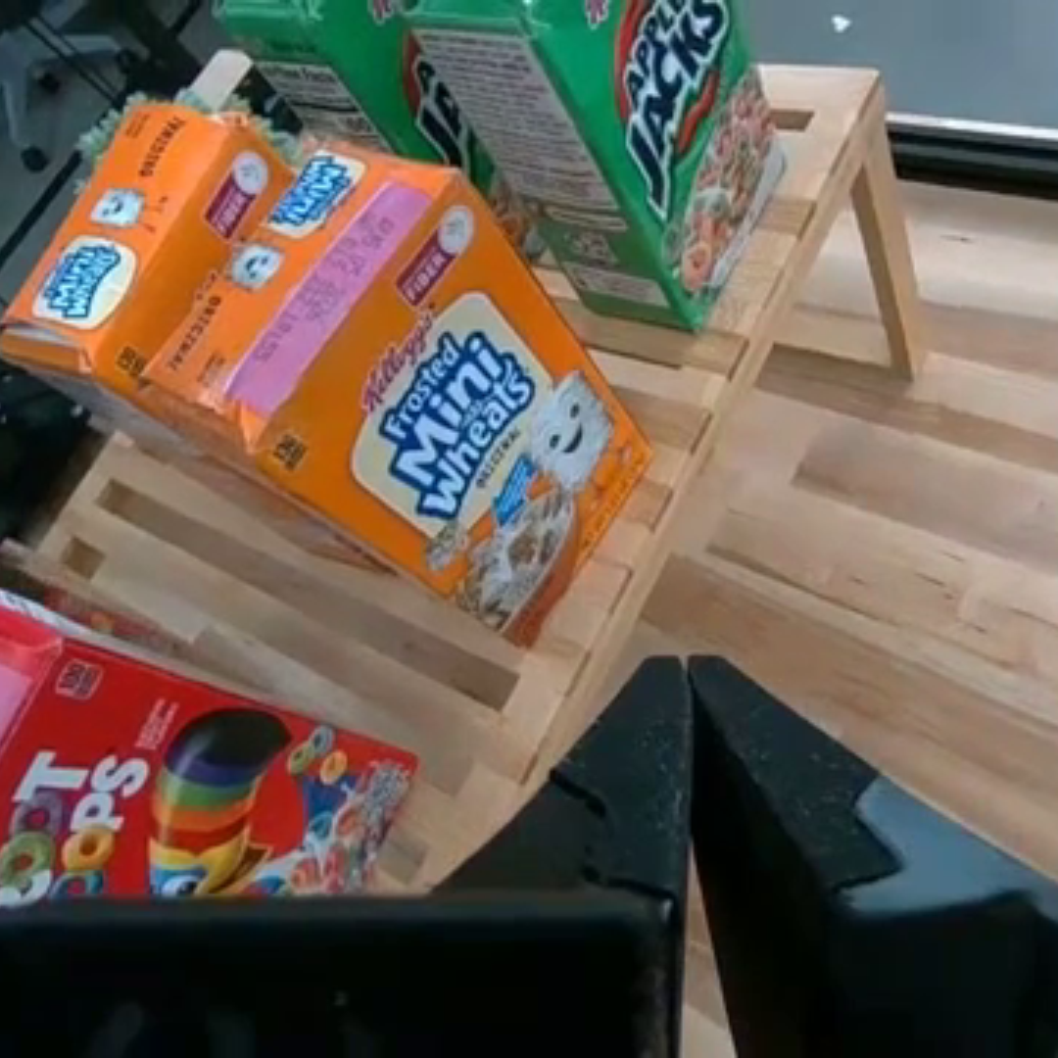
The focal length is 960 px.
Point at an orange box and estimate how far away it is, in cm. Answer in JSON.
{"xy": [386, 371], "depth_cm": 19.7}
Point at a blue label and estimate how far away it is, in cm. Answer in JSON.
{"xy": [462, 401], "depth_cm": 21.8}
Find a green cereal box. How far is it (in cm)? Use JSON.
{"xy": [606, 86], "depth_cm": 22.8}
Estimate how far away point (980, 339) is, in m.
0.45
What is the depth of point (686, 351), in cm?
30.1
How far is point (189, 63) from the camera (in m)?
2.70
